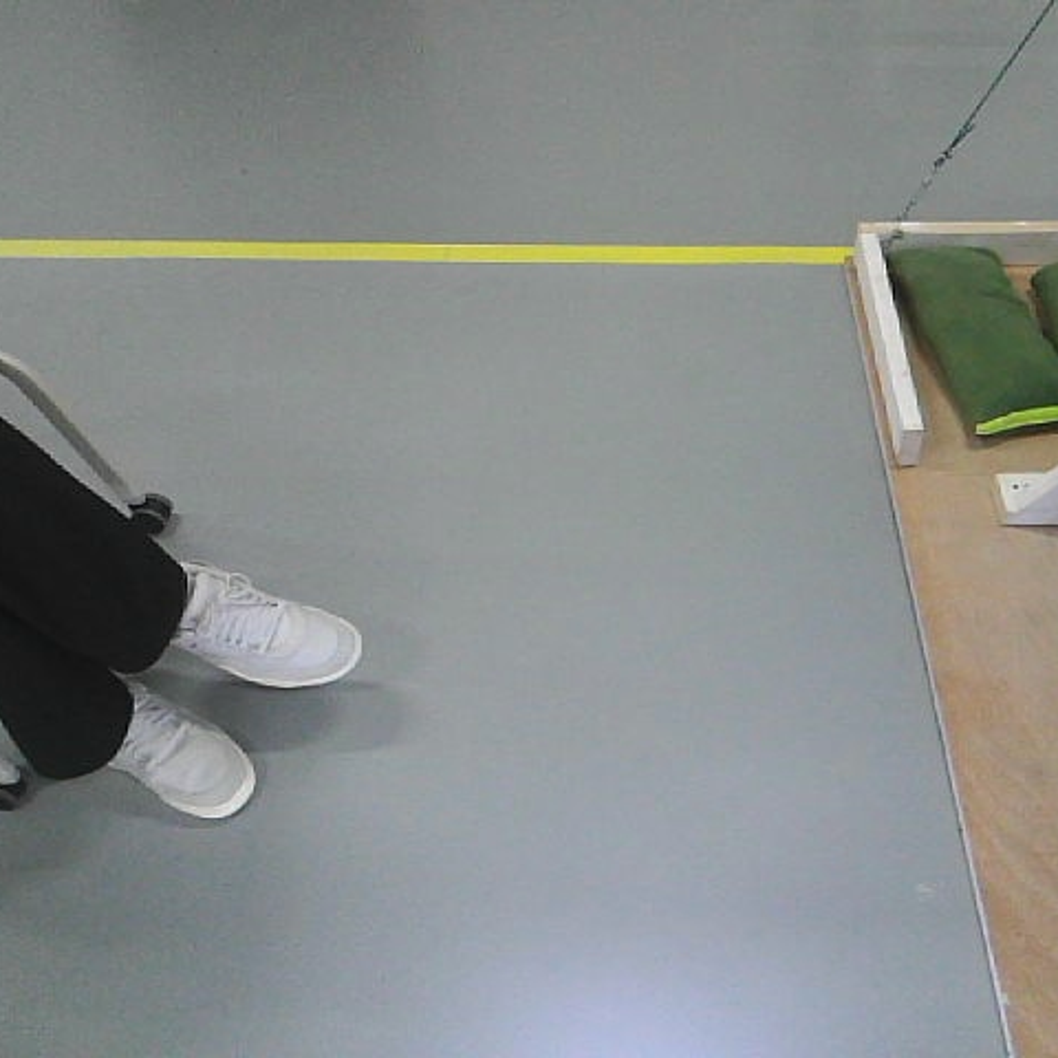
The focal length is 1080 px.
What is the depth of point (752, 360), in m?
1.914
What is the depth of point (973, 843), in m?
1.332
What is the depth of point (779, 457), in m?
1.756
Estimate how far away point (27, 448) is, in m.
1.074
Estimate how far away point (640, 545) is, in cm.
164.8
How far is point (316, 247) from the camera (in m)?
2.151
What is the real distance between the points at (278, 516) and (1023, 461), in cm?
117.9
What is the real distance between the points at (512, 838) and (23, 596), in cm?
61.4
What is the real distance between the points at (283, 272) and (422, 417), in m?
0.521
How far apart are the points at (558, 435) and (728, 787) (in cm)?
67.7
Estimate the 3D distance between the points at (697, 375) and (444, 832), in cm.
91.7
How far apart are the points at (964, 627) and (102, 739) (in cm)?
111.1
